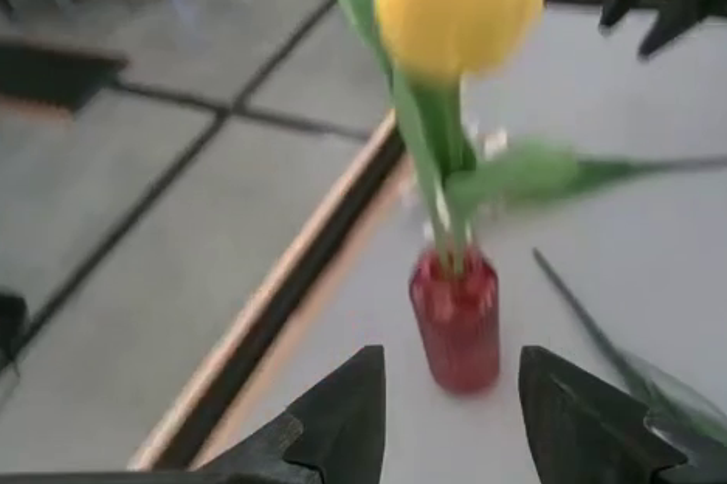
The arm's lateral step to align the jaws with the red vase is 17 mm right.
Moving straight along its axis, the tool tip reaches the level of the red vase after 152 mm.
